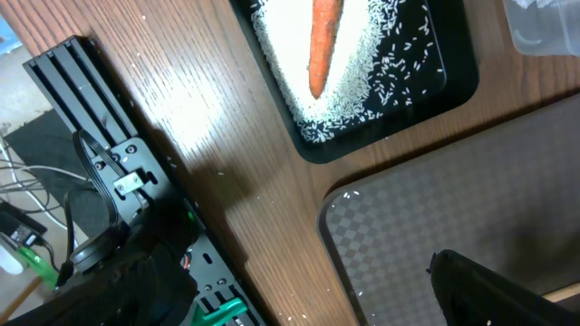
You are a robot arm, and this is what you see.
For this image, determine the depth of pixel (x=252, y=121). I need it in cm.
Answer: 32.0 cm
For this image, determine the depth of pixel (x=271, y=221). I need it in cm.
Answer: 35.8 cm
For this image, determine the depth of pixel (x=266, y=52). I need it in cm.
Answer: 29.4 cm
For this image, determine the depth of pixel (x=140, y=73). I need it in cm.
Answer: 29.9 cm
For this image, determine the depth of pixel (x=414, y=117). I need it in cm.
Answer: 31.0 cm
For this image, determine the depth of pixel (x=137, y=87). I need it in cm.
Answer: 30.3 cm
